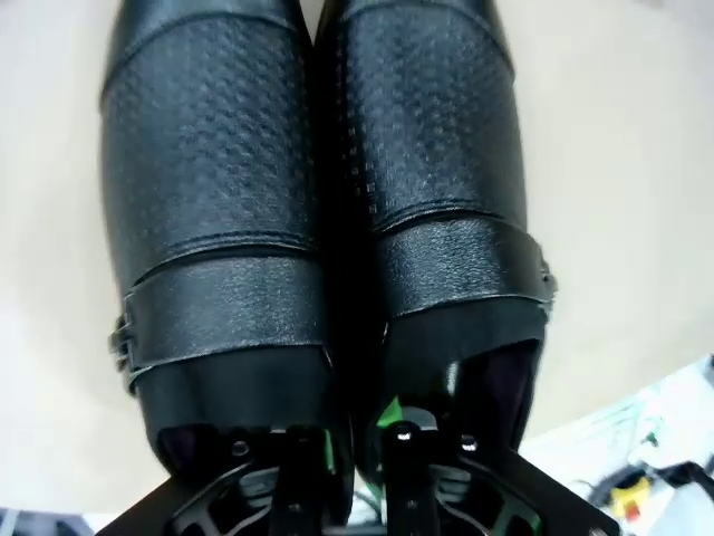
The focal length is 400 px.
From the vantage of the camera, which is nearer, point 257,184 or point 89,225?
point 257,184

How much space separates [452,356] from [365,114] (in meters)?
0.075

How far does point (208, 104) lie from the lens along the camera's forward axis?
10.2 centimetres

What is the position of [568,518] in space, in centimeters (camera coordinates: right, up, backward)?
(4.6, -5.3, -6.8)

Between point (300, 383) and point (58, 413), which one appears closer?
point (300, 383)

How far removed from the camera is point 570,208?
208mm

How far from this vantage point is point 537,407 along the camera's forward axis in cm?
26.3

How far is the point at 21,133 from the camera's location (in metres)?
0.131

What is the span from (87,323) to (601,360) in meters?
0.337

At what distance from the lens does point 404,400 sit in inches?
4.06

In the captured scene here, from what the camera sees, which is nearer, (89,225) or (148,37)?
(148,37)

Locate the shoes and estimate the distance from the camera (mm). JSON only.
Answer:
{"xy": [212, 168], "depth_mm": 101}

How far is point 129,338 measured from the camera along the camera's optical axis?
0.096 meters

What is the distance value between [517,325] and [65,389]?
0.226 meters

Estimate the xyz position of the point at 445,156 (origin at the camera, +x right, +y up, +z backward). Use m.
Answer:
(0.026, 0.034, -0.114)

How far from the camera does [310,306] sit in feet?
0.331

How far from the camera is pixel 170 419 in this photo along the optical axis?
8.6 cm

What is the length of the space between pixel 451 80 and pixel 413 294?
2.77 inches
